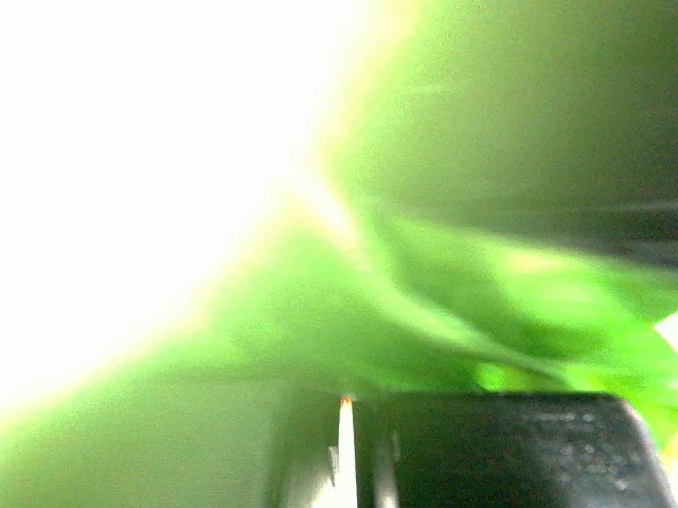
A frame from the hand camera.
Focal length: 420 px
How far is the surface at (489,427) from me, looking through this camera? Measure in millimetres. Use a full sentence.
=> In camera coordinates, the surface at (489,427) has a depth of 32 millimetres.
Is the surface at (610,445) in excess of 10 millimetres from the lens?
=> yes
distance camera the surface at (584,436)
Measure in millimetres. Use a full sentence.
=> The range from the camera to the surface at (584,436) is 31 millimetres.
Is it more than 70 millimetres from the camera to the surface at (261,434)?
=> no
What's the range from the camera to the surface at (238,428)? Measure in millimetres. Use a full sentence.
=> The surface at (238,428) has a depth from the camera of 32 millimetres.
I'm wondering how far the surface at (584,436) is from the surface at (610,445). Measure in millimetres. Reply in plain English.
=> Straight-line distance, the surface at (610,445) to the surface at (584,436): 2 millimetres.
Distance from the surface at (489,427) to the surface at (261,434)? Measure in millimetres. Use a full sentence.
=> The real-world distance between the surface at (261,434) and the surface at (489,427) is approximately 18 millimetres.
